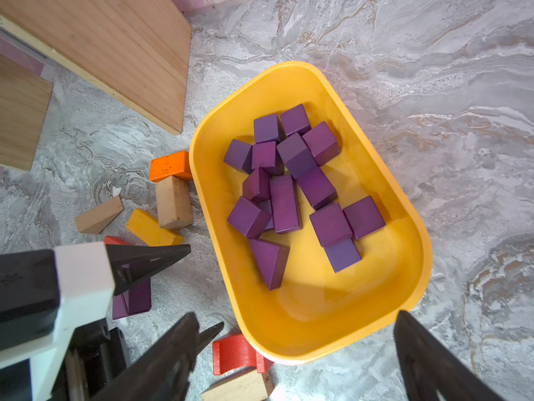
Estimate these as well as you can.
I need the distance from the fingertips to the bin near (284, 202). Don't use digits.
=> Sixteen centimetres
